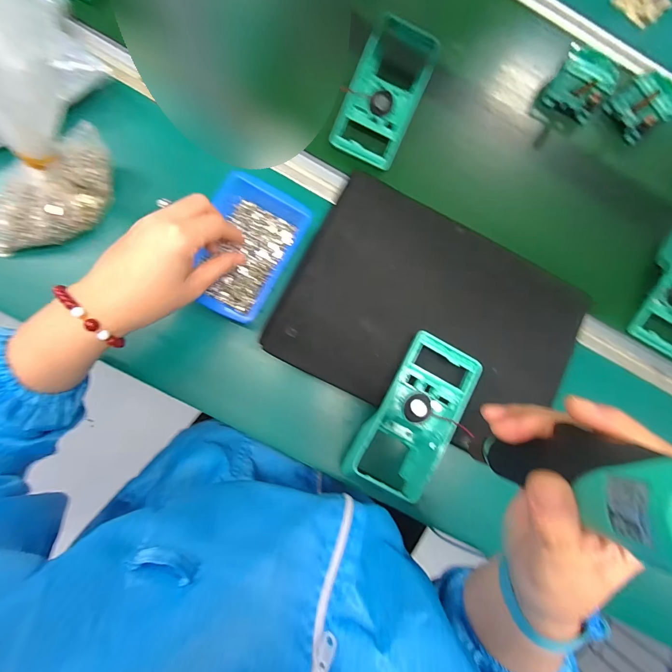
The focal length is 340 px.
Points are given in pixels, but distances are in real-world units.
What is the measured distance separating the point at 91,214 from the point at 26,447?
256mm

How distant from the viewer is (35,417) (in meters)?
0.262

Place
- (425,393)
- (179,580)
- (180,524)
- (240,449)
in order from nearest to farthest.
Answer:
(179,580) → (180,524) → (425,393) → (240,449)

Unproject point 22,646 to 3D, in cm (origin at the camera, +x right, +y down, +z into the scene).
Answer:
(-15.0, 14.8, 16.3)

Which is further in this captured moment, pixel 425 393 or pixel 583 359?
pixel 583 359

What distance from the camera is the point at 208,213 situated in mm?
307

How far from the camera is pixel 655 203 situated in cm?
49.2

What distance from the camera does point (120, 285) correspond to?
26.8cm

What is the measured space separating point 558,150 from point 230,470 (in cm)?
65.6

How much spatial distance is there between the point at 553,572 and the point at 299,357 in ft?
0.937

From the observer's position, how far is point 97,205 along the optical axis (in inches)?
15.27

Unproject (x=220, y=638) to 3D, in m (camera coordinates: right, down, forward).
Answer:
(-0.068, 0.178, 0.202)

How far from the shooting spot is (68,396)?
290 mm

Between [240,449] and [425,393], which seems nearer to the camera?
[425,393]

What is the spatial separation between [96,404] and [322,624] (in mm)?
1059

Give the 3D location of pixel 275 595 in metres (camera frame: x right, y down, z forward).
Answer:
(-0.041, 0.176, 0.233)

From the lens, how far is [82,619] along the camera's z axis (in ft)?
0.607

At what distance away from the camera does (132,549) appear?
222 millimetres

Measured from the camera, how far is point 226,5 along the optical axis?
0.333m

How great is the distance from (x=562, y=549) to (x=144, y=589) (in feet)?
0.774

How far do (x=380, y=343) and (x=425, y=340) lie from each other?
0.166 feet

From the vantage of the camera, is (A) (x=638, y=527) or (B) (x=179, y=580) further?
(B) (x=179, y=580)

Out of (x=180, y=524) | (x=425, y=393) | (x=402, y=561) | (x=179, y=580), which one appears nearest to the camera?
(x=179, y=580)
